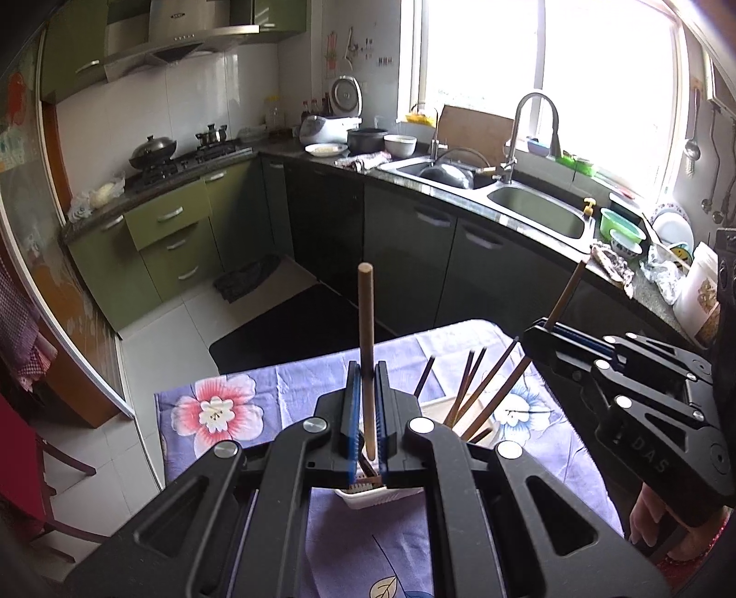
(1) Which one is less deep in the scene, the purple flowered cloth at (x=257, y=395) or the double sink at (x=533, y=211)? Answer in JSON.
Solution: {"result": "purple flowered cloth"}
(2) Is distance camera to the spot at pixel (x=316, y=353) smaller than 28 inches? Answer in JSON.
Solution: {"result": false}
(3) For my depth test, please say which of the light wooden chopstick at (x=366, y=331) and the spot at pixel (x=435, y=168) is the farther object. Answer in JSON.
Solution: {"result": "spot at pixel (x=435, y=168)"}
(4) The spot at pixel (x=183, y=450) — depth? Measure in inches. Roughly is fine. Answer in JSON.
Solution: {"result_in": 13}
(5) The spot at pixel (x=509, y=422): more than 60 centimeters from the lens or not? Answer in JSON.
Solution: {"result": false}
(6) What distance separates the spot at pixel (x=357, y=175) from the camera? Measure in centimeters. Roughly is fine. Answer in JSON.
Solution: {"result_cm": 102}
